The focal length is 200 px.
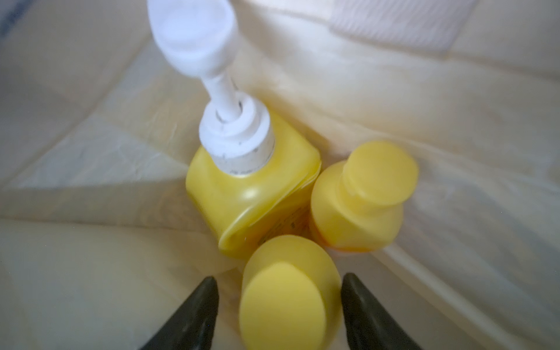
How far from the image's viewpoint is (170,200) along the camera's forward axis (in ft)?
0.466

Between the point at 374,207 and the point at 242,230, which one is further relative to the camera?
the point at 242,230

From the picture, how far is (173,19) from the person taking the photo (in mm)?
54

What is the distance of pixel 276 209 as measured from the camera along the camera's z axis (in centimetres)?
11.7

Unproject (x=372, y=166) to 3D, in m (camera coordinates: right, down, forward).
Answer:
(0.039, -0.003, 0.082)

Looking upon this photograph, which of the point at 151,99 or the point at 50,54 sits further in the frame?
the point at 151,99

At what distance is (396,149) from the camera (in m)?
0.083

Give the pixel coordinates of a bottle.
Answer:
(284,302)

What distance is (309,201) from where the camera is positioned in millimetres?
132

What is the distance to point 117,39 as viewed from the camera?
0.075 m

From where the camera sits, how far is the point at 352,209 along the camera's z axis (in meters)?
0.097

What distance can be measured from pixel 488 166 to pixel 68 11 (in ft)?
0.589

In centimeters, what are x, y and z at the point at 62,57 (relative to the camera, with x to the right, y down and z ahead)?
(-7.4, -3.7, 6.7)

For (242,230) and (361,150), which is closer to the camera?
(361,150)

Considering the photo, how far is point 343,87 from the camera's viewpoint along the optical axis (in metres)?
0.102

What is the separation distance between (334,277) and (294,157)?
0.060 meters

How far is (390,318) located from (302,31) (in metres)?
0.113

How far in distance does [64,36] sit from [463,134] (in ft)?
0.527
